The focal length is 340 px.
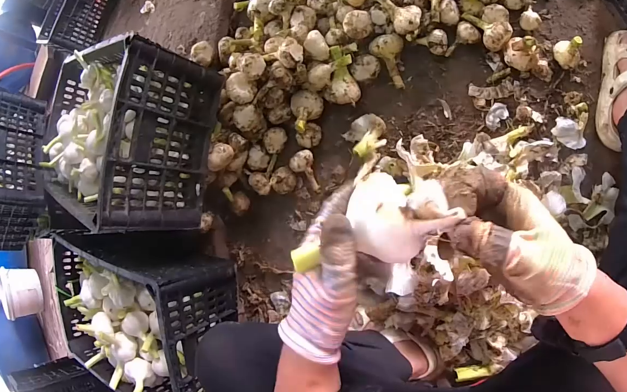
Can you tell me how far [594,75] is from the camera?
452 millimetres

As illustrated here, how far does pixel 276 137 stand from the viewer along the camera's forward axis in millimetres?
679

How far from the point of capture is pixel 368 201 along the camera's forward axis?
23.6 centimetres

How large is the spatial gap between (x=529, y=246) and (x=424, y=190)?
0.082m

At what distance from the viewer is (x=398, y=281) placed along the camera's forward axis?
0.503 metres

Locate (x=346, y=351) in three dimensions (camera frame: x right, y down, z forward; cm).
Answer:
(3.5, 21.9, 43.6)

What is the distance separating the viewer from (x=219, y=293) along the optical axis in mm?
629

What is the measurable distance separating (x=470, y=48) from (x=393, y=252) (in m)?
0.526

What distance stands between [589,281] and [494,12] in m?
0.535

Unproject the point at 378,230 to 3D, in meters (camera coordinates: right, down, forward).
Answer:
(0.044, 0.023, 0.226)

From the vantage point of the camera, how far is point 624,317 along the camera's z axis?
16.4 cm

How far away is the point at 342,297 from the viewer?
23.9cm

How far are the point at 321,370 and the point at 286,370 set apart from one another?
32 millimetres

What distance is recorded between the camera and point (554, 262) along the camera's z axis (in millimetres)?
176

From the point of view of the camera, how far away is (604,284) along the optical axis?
17.6cm

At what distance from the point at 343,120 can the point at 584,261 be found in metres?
0.554

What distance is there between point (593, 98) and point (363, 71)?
0.465m

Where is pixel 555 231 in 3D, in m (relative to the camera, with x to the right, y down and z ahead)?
(0.164, 0.028, 0.186)
